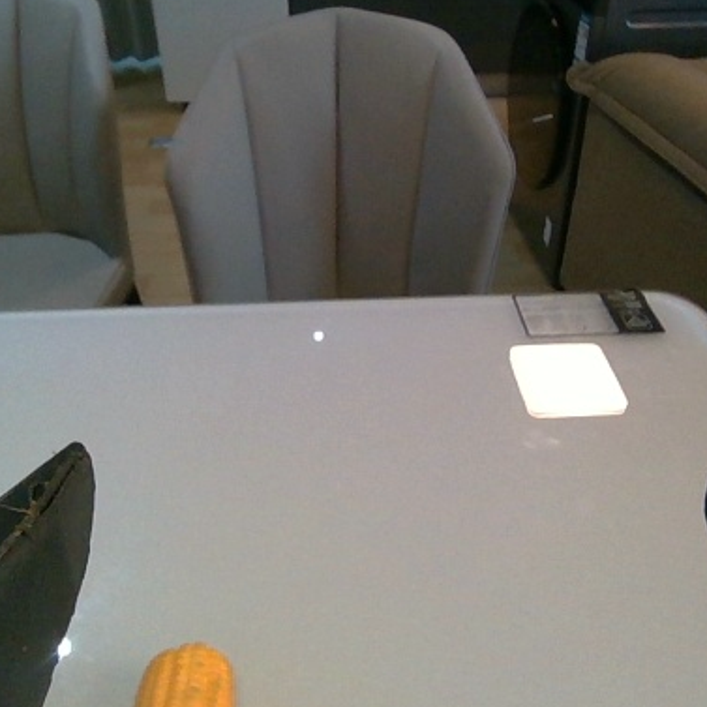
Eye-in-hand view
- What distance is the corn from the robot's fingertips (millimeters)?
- 321 millimeters
